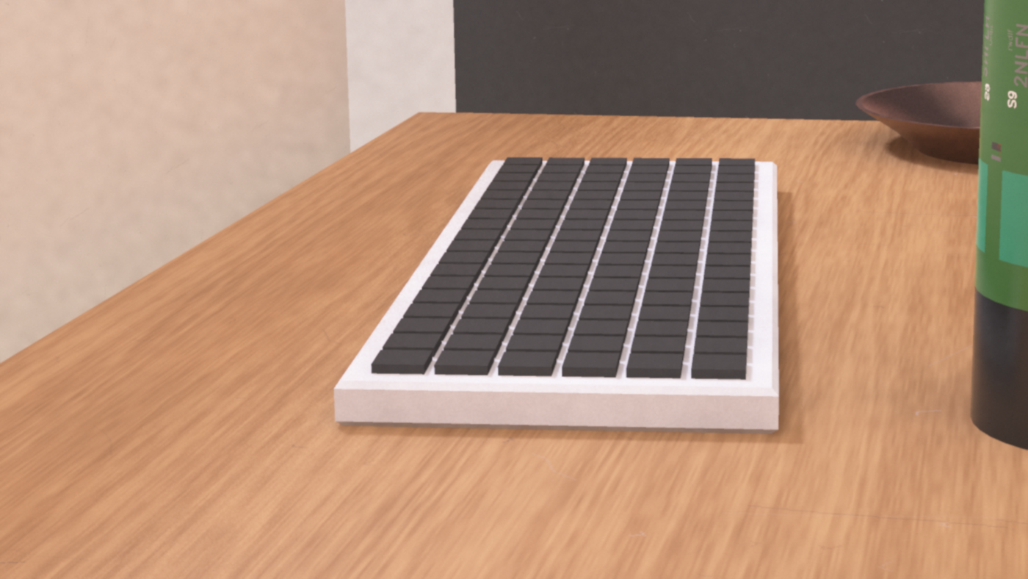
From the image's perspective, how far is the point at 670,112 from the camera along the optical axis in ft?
4.254

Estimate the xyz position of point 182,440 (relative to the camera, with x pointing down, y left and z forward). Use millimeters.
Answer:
(44, 97, 624)

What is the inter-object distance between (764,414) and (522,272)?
15.3cm

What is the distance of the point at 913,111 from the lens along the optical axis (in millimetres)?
1093

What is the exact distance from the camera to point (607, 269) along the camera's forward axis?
0.750 meters

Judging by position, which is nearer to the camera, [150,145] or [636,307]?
[636,307]

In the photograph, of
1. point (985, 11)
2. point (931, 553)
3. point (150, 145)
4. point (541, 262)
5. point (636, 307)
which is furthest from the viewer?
point (150, 145)

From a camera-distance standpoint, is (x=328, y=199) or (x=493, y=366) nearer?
(x=493, y=366)

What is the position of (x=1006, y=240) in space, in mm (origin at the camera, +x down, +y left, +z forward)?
(-14, -137, 597)

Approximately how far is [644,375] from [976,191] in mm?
375

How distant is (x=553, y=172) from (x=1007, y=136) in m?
0.358

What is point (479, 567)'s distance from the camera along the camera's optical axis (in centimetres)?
52.2

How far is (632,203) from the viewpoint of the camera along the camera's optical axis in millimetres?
861

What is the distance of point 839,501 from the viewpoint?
564 millimetres

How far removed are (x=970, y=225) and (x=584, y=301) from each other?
240 mm

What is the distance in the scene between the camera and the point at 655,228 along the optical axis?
0.828 meters

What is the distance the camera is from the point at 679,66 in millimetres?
1289
